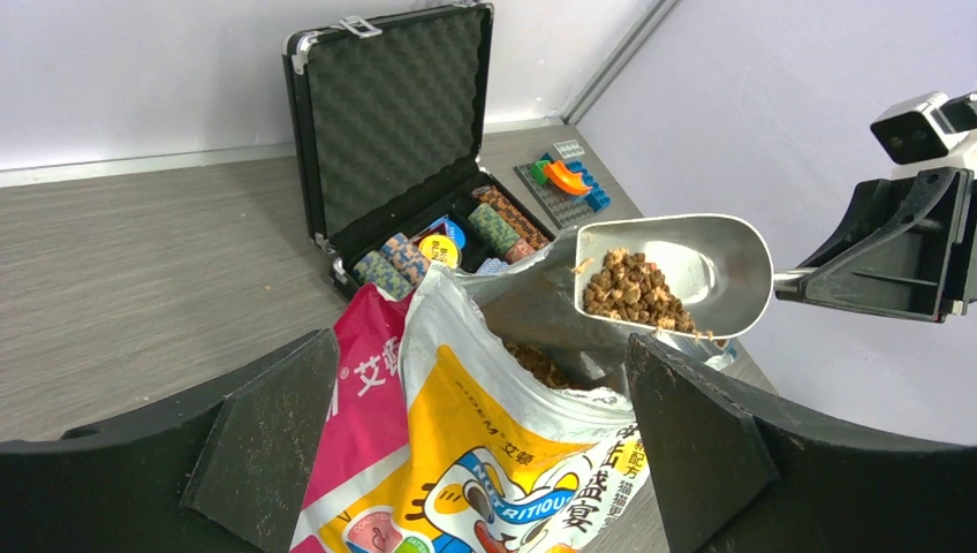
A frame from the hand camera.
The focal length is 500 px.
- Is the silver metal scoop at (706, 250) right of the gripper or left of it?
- To reach the silver metal scoop at (706, 250), the hand has to go right.
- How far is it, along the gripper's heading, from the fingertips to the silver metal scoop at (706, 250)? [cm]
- In the gripper's forward direction, the gap from the tips to the silver metal scoop at (706, 250) measures 14.7 centimetres.
